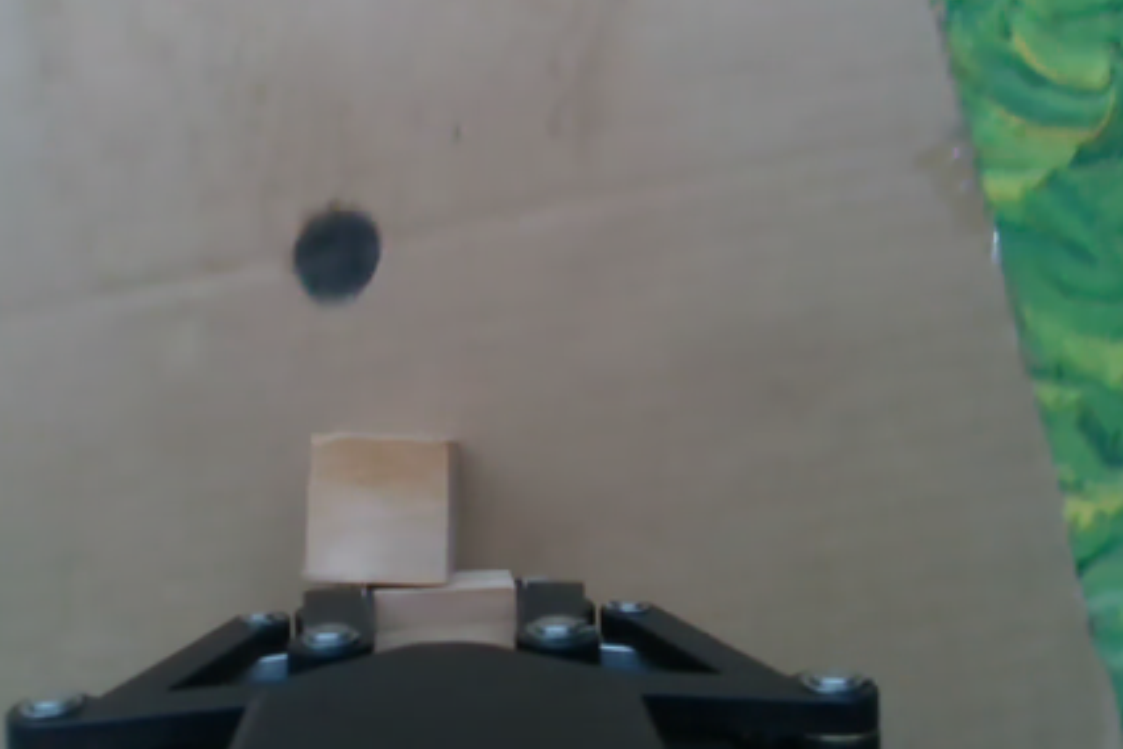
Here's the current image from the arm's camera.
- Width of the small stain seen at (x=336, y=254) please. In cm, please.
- Approximately 2.2 cm.
